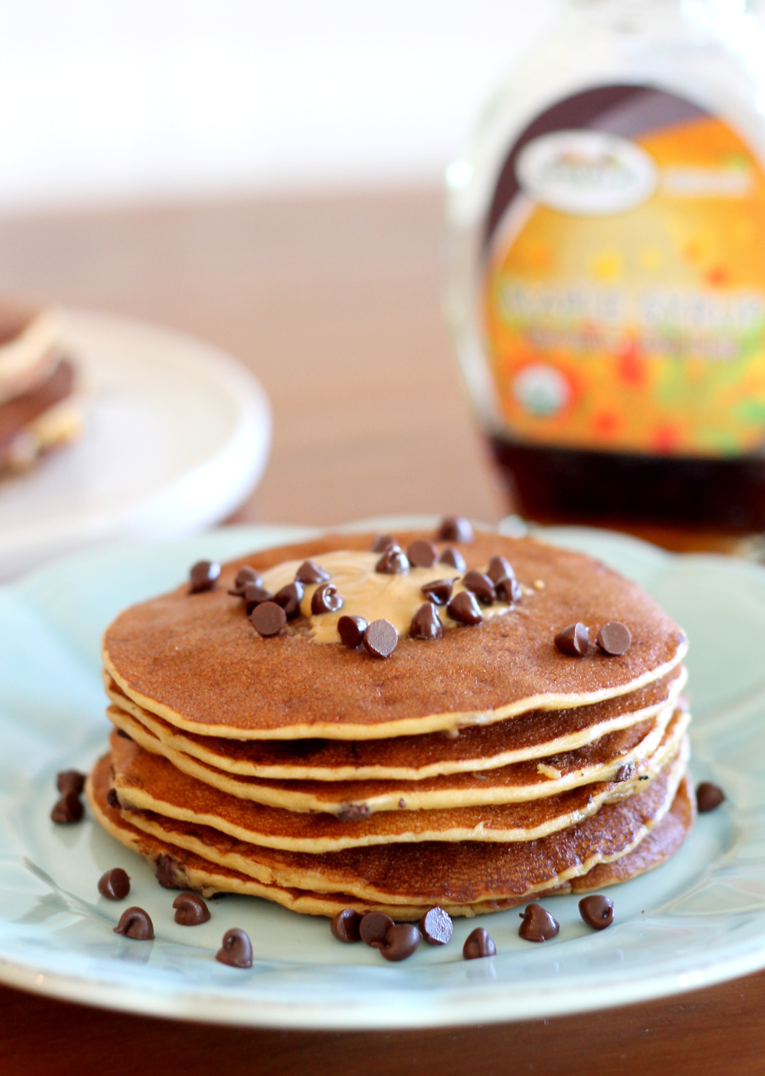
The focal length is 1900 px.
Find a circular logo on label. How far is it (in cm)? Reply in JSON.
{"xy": [585, 172], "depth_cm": 51.5}
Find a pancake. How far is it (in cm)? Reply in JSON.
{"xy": [404, 687], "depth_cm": 34.4}
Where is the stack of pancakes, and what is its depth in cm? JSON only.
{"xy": [397, 743], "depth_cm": 34.1}
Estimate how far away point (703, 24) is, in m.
0.505
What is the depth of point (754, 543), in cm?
53.4
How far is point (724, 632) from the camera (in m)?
0.443
